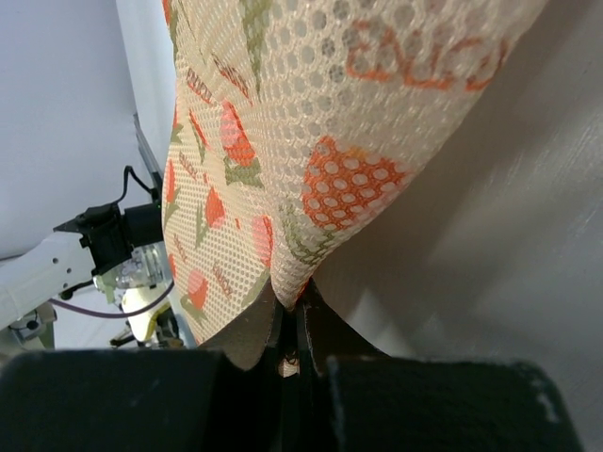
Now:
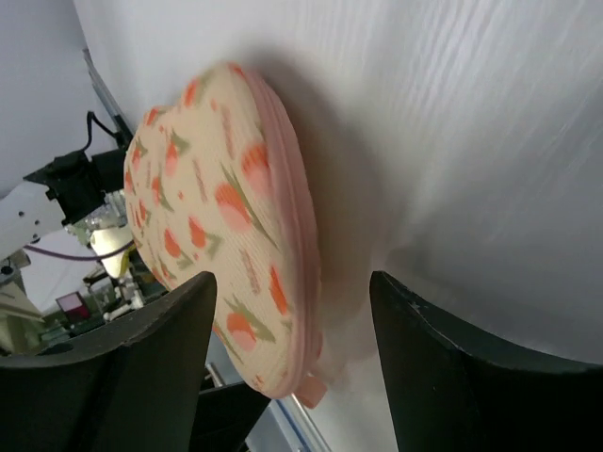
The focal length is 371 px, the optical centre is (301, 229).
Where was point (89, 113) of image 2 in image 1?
[127, 167]
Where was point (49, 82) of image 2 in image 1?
[99, 143]
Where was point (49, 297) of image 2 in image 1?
hidden
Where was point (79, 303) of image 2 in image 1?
hidden
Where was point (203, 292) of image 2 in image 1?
on the gripper
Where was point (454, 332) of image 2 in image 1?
on the gripper
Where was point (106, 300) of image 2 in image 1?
hidden
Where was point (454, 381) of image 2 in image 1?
on the gripper
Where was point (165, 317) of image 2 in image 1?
on the gripper
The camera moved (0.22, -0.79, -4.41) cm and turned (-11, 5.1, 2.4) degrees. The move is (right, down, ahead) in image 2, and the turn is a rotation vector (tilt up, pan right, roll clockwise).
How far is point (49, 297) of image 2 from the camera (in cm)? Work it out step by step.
Match in image 1: hidden, so can't triangulate
Estimated depth ≈ 354.2 cm
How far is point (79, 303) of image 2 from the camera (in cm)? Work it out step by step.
Match in image 1: hidden, so can't triangulate
Estimated depth ≈ 352.3 cm
